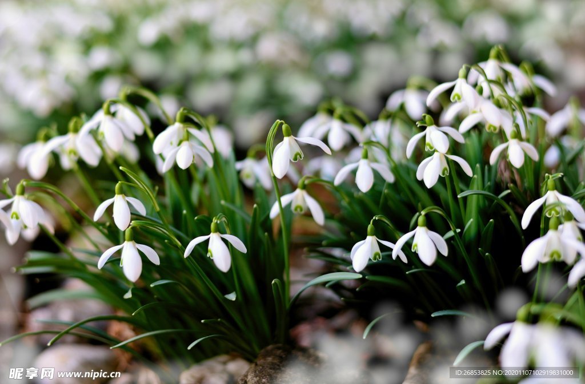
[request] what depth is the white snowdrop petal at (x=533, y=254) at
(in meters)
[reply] 0.397 meters.
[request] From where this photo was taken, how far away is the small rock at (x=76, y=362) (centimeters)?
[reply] About 53.8 centimeters.
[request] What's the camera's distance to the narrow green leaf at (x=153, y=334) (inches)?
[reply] Looks like 17.9 inches.
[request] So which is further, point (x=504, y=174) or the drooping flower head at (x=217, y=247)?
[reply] Point (x=504, y=174) is the more distant one.
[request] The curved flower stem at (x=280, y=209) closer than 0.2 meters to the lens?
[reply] No
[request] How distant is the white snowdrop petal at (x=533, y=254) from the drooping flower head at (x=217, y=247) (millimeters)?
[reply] 169 millimeters
